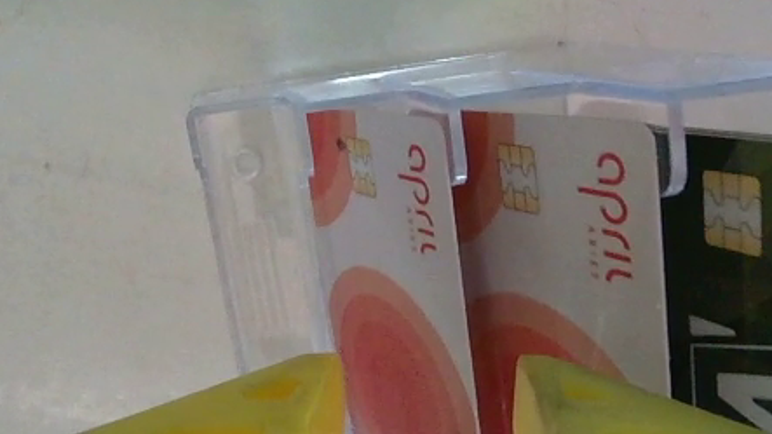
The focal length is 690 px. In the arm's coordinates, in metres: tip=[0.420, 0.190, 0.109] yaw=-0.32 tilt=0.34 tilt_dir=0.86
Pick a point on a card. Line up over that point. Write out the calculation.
Card: at (391, 246)
Going straight down, the gripper lands at: (407, 299)
Error right in the image ~ -0.003 m
Error up in the image ~ 0.009 m
Image right, in the arm's axes = (cos(yaw), sin(yaw)) = (cos(-0.32), sin(-0.32)) = (0.949, -0.315)
Image up, in the arm's axes = (-sin(yaw), cos(yaw)) = (0.315, 0.949)
Move = error right * image right + error up * image up = -0.003 * (0.949, -0.315) + 0.009 * (0.315, 0.949) = (0.000, 0.009) m
Target = tip + move = (0.420, 0.190) + (0.000, 0.009) = (0.420, 0.199) m
Length of the move = sqrt(0.000**2 + 0.009**2) = 0.009 m
Already lined up (within 0.02 m)? 0.009 < 0.02, so yes
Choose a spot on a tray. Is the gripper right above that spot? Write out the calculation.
Tray: at (243, 246)
Going straight down, the gripper lands at: (407, 299)
Error right in the image ~ -0.038 m
Error up in the image ~ -0.007 m, after correcting for the viewing angle (in raw pixels, the point is above the landing spot)
Image right, in the arm's axes = (cos(yaw), sin(yaw)) = (cos(-0.32), sin(-0.32)) = (0.949, -0.315)
Image up, in the arm's axes = (-sin(yaw), cos(yaw)) = (0.315, 0.949)
Move = error right * image right + error up * image up = -0.038 * (0.949, -0.315) + (-0.007) * (0.315, 0.949) = (-0.038, 0.005) m
Target = tip + move = (0.420, 0.190) + (-0.038, 0.005) = (0.382, 0.195) m
Length of the move = sqrt((-0.038)**2 + 0.005**2) = 0.038 m
Lined up (within 0.02 m)? 0.038 >= 0.02, so no
